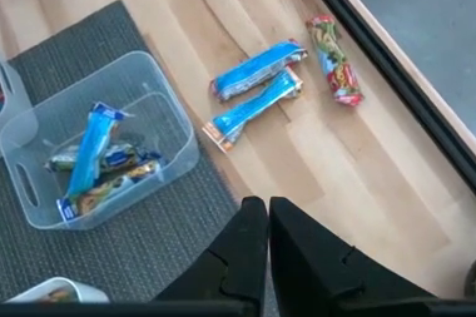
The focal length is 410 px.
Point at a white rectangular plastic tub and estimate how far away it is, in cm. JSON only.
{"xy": [128, 84], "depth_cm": 50.6}
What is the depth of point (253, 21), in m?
0.560
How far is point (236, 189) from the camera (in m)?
0.485
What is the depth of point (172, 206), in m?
0.486
